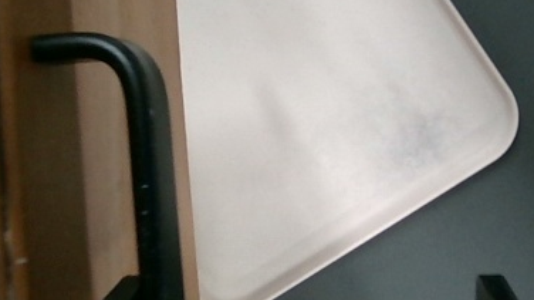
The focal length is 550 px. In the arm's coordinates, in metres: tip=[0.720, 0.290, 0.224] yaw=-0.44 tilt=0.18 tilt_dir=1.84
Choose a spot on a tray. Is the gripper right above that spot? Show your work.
Tray: pixel (344, 95)
Where the gripper would land: (371, 174)
Error right in the image ~ -0.019 m
Error up in the image ~ 0.056 m
Image right, in the arm's axes = (cos(yaw), sin(yaw)) = (cos(-0.44), sin(-0.44)) = (0.905, -0.426)
Image up, in the arm's axes = (-sin(yaw), cos(yaw)) = (0.426, 0.905)
Move = error right * image right + error up * image up = -0.019 * (0.905, -0.426) + 0.056 * (0.426, 0.905) = (0.007, 0.059) m
Goal = tip + move = (0.720, 0.290) + (0.007, 0.059) = (0.727, 0.349) m
Length of the move = sqrt(0.007**2 + 0.059**2) = 0.059 m
Lined up (within 0.02 m)? 0.059 >= 0.02, so no
